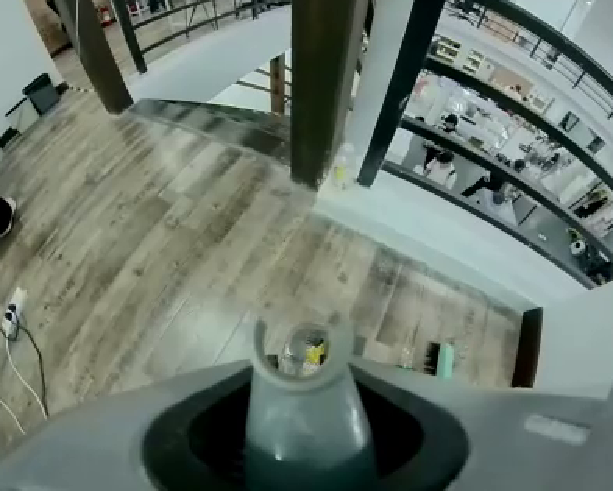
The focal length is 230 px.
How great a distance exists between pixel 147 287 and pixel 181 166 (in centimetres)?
59.6

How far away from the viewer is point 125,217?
858mm

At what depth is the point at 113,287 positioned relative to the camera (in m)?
0.724

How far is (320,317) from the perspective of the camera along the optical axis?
754 mm

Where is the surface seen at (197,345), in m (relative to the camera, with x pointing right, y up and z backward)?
(-0.347, -0.323, -0.679)

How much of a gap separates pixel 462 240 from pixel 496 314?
0.342 m

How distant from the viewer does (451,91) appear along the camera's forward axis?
5090 millimetres

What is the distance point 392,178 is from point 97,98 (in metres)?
2.267

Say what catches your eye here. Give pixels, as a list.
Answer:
- grey dustpan handle (306, 423)

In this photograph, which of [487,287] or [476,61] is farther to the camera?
[476,61]

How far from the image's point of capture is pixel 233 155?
1.049m

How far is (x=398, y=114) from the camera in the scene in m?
0.591

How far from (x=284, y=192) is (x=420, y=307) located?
0.691m

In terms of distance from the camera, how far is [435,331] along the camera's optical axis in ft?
2.477

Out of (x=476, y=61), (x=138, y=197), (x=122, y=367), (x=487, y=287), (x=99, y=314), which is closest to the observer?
(x=122, y=367)

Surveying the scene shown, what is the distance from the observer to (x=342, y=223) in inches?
36.11

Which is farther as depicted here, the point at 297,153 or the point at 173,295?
the point at 297,153

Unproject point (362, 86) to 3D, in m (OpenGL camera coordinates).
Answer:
(0.196, 0.542, -0.706)
